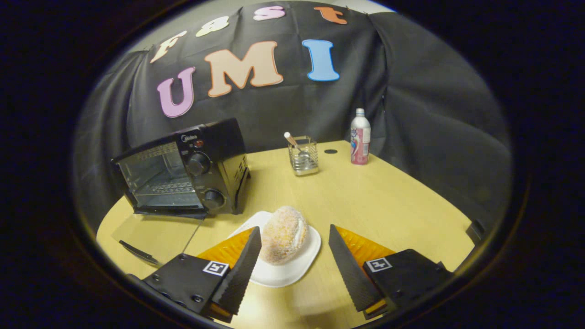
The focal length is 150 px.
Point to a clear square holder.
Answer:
[303, 157]

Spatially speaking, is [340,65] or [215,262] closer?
[215,262]

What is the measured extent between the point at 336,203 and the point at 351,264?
0.755 ft

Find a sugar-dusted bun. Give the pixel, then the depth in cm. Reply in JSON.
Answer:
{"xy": [283, 234], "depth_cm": 17.7}

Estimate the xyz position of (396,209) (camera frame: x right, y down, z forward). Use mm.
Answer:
(209, 92, 250)

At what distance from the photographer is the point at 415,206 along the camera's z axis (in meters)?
0.242

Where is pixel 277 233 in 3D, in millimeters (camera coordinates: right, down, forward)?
(-24, 94, 180)

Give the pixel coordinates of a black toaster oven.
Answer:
(183, 171)

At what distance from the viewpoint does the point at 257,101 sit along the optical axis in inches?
24.12

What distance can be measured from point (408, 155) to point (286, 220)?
78.2 centimetres

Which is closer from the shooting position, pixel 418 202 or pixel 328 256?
pixel 328 256

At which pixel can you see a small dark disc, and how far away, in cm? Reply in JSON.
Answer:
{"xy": [331, 151], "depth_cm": 58.8}

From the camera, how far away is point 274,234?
0.590 ft

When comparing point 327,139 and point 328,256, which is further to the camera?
point 327,139

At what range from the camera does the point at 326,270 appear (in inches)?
6.14

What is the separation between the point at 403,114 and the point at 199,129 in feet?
2.833

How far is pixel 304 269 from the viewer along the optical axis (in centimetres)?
15.3

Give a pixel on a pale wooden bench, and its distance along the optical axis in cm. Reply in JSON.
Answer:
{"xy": [374, 201], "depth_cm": 28.7}

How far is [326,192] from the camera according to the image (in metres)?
0.336

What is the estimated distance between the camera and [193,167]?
19.4 centimetres

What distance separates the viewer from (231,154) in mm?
290

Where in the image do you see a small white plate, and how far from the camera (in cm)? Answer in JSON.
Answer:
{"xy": [292, 269], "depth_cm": 15.5}

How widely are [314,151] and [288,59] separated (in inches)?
22.27
